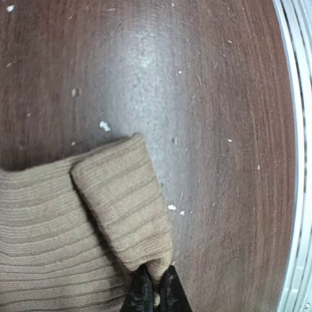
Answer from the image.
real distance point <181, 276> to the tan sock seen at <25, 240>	8.4 centimeters
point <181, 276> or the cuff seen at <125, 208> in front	the cuff seen at <125, 208>
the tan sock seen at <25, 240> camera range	7.4 centimeters
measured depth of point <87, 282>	8.4 centimeters
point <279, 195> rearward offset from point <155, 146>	4.9 centimeters
